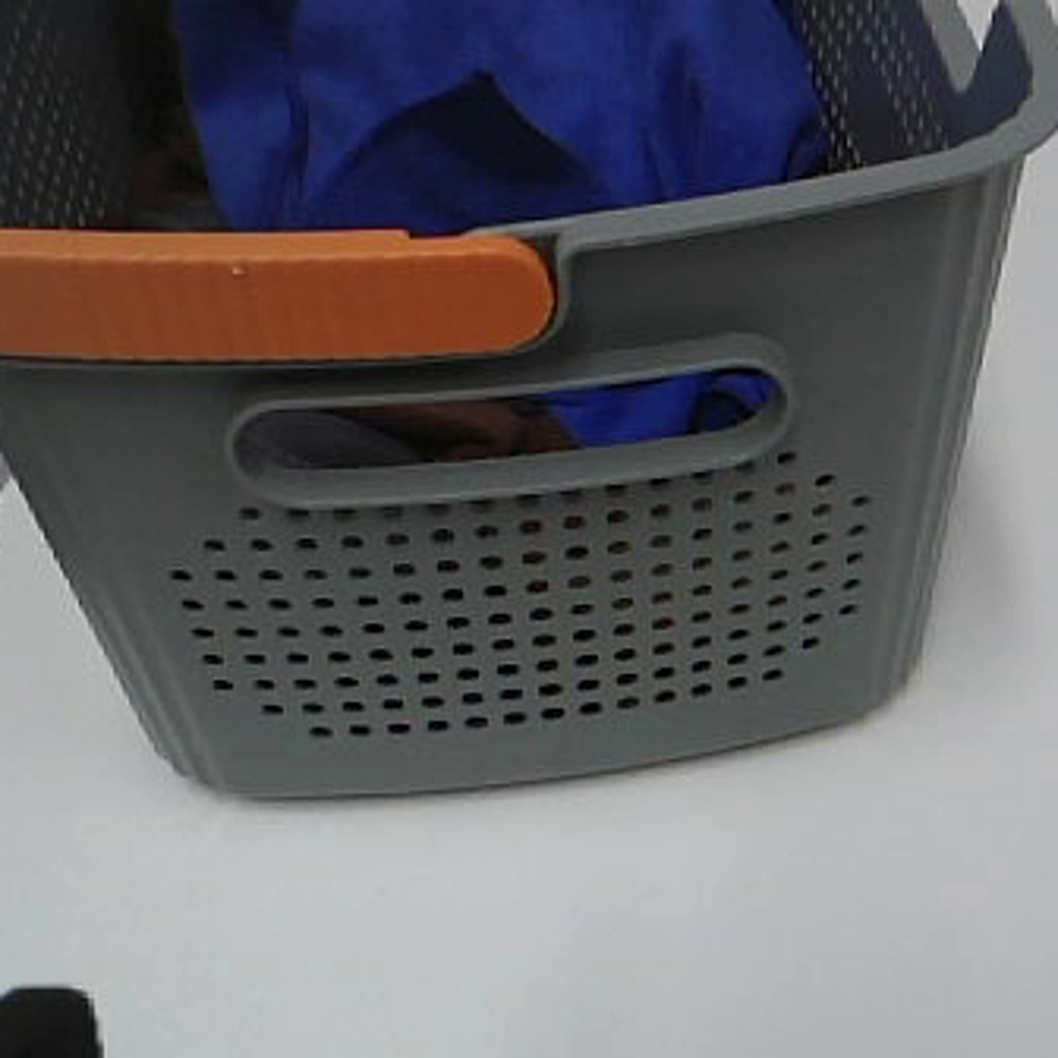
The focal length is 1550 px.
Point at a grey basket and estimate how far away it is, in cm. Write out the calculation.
Pixel: (587, 612)
Edges: (112, 658), (994, 286)
Size in pixels = √((994 − 112)² + (658 − 286)²) = 957 px
True size ≈ 23.5 cm
Depth = focal length × true size ÷ size in pixels = 1550 × 23.5 ÷ 957 = 38.1 cm
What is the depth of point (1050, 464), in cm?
54.1
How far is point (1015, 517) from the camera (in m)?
0.523
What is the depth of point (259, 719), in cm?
40.7
